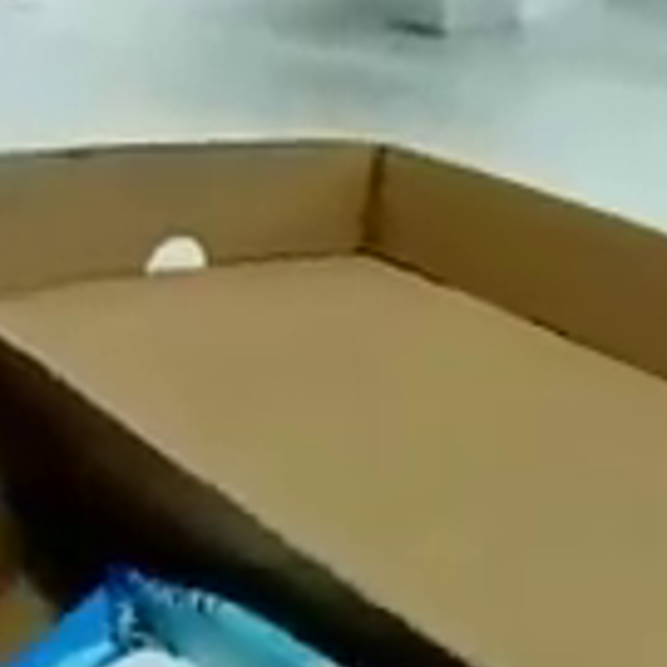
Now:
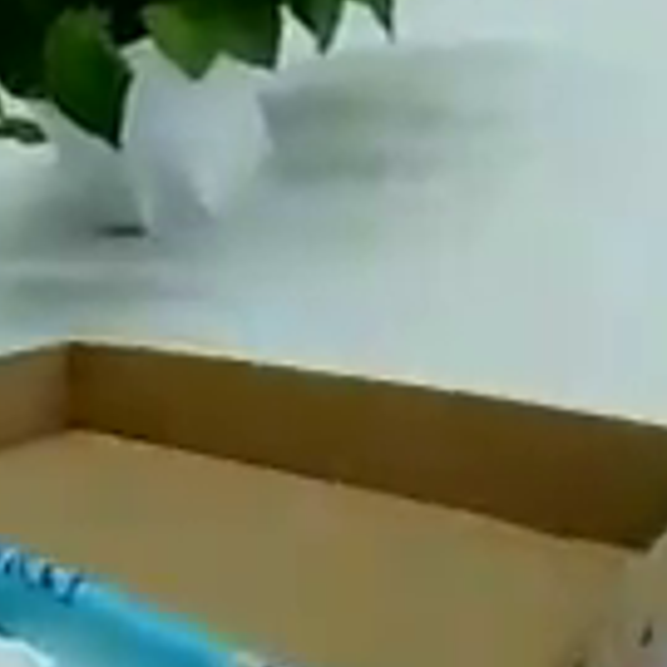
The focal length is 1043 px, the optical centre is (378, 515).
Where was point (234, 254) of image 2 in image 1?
[547, 81]
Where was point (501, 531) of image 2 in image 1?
out of view
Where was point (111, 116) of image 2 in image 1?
out of view
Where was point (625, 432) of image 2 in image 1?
out of view
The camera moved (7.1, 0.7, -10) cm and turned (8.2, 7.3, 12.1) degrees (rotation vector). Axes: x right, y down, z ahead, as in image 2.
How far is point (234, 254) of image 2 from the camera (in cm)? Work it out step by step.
Same point in image 1: (547, 81)
Lens distortion: too large to triangulate
Depth: about 59.2 cm
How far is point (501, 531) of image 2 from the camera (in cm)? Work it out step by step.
Same point in image 1: out of view, so can't triangulate
Depth: about 33.4 cm
